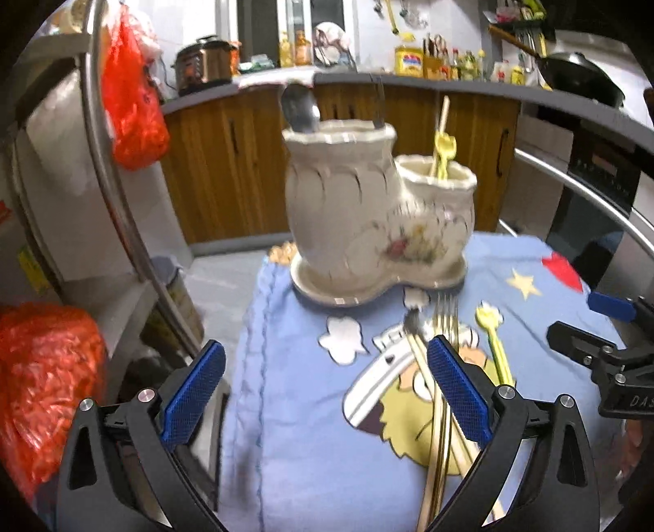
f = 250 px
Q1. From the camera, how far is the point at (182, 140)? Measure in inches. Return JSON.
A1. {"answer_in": 31.9}

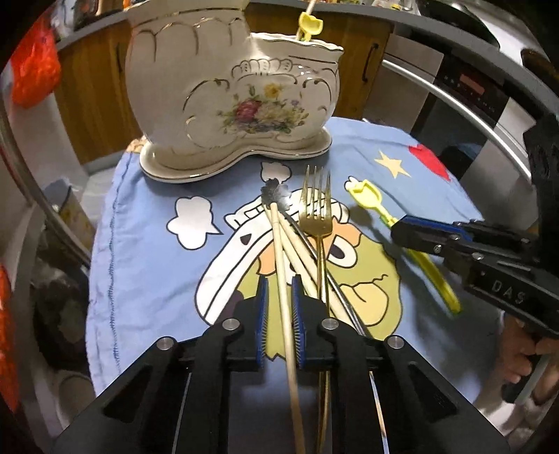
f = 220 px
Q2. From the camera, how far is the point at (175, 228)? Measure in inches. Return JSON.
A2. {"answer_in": 5.6}

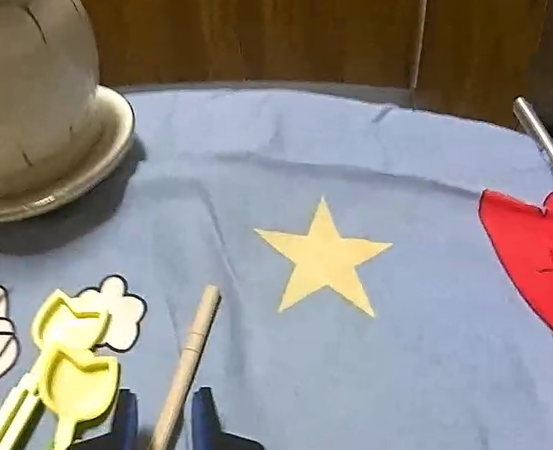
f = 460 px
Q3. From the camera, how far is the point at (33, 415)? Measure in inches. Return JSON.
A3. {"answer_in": 4.9}

